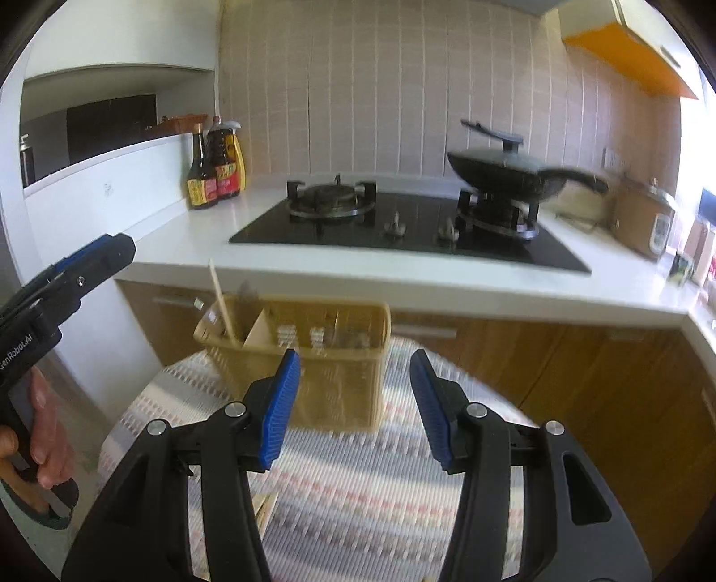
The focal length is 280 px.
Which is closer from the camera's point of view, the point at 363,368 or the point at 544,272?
the point at 363,368

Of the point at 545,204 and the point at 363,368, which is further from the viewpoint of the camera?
the point at 545,204

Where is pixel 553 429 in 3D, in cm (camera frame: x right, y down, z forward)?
(6.0, 4.2, 6.1)

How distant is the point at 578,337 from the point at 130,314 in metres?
1.04

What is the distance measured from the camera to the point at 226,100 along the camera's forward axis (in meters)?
0.74

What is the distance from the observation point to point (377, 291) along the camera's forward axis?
15.29 inches

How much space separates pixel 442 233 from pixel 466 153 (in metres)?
0.22

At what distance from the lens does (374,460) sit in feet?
0.88

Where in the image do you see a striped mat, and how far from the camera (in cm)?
(358, 493), 23.5 cm

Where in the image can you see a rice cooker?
(645, 220)

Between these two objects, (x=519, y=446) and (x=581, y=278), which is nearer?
(x=519, y=446)

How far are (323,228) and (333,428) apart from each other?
0.37 m

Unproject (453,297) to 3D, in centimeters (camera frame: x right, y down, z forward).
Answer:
(13.7, 0.7, 37.4)

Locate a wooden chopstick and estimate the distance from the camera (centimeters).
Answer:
(222, 300), 26.4 centimeters

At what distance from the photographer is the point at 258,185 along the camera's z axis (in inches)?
36.09

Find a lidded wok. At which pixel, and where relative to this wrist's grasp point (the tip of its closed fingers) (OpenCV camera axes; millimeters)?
(506, 173), offset (289, -266, 313)

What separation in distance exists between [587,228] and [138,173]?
1.35 m

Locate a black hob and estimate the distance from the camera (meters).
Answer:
(403, 233), 0.484 meters

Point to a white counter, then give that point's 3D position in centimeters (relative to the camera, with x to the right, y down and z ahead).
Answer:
(403, 282), at (6.4, -1.2, 37.6)

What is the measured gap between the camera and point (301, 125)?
78.9cm

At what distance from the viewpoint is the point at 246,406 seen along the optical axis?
0.08m

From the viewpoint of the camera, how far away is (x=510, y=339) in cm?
42.4

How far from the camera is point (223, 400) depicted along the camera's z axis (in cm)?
33.1
